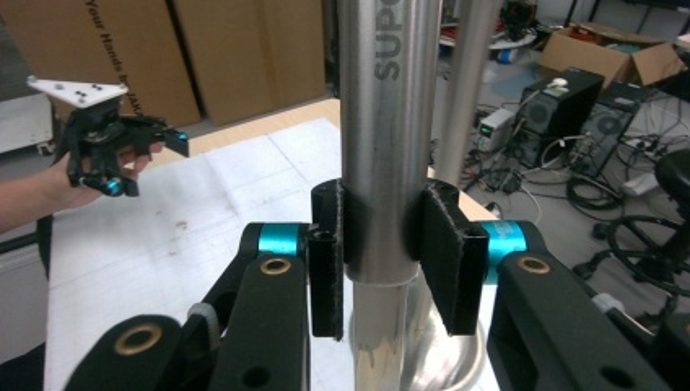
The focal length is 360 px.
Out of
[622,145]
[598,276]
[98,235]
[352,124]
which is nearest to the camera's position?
[352,124]

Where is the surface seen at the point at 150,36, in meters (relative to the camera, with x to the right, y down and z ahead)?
(-0.937, -0.764, 1.695)

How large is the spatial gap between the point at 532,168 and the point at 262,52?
151.0cm

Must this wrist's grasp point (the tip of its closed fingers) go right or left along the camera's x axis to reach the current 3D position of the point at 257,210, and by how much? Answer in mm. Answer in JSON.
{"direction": "left", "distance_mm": 143}

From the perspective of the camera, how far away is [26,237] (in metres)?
1.399

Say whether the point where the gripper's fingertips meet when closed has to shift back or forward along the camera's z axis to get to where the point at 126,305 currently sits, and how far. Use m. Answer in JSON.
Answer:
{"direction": "forward", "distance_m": 0.315}

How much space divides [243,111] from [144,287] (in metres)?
1.759

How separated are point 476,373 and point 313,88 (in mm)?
2094

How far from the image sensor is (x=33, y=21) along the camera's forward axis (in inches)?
56.94

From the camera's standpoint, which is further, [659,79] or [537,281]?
[659,79]

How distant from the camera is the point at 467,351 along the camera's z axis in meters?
0.368

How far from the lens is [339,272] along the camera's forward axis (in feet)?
0.256

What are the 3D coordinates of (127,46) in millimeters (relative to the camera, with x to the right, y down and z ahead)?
(-1030, -705, 1667)

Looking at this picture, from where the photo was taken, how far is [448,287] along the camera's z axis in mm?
80

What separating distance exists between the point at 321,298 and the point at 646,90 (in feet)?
6.487

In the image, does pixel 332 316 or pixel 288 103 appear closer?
pixel 332 316

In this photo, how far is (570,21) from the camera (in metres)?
2.653

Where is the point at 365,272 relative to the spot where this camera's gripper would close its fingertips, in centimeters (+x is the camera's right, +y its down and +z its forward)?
(-0.3, 1.6, -1.1)

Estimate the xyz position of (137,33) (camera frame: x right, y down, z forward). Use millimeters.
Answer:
(-980, -764, 1659)

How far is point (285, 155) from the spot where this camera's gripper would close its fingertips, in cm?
56.6

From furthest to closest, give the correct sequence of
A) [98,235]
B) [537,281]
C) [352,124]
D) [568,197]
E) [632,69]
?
[632,69] > [568,197] > [98,235] > [352,124] > [537,281]

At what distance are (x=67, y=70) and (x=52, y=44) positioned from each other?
11.4 cm

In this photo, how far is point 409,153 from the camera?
0.089 metres

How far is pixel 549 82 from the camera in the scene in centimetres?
153.7

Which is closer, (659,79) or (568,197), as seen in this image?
(568,197)

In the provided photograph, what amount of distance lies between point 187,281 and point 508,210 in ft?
4.476

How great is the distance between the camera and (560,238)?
1.357 metres
